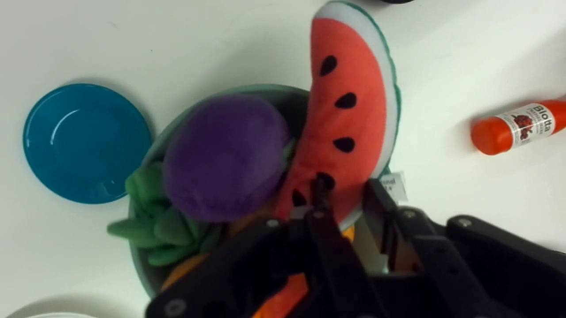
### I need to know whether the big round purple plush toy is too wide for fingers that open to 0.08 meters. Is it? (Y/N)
N

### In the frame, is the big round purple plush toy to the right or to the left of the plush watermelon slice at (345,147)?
left

